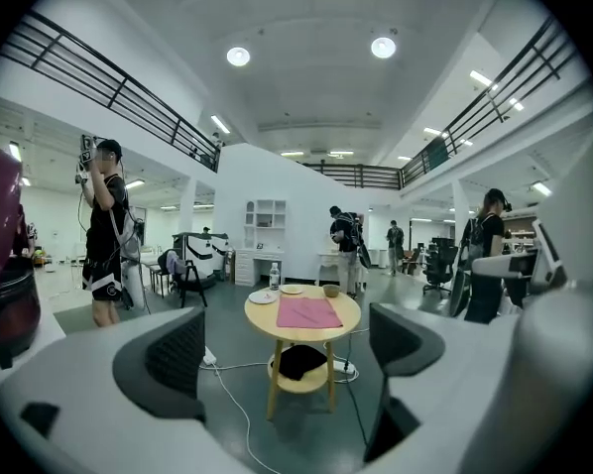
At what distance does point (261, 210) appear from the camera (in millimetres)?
3464

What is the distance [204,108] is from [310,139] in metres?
4.177

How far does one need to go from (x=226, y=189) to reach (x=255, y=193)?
0.876m

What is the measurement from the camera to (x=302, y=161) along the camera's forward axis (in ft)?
19.831

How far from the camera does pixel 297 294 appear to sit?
90.5 cm

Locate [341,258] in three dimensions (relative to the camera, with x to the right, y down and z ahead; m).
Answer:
(0.829, 0.392, 2.677)

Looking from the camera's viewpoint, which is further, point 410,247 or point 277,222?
point 410,247

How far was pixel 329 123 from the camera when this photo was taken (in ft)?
16.069

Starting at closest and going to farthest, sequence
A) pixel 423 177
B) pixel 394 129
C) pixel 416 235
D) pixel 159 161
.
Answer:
pixel 159 161
pixel 423 177
pixel 394 129
pixel 416 235

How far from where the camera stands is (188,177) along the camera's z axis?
2.892 m

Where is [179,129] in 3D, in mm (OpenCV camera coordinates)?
(-2704, -2539, 2454)

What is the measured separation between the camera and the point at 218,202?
368.1 cm

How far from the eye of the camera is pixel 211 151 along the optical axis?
3661 mm

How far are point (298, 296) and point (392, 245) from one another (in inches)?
192.00

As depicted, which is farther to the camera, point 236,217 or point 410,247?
point 410,247

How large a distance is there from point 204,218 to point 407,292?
6.030 m

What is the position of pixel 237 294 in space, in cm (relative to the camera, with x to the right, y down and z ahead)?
(-109.0, 107.0, 256.5)

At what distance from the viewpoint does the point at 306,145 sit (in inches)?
233.49

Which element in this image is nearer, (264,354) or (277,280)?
(277,280)

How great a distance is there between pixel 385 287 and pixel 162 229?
702.4 cm

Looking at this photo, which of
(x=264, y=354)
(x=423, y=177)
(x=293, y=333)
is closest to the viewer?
(x=293, y=333)

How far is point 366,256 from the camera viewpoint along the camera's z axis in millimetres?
2641

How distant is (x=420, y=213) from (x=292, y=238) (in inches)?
235.11
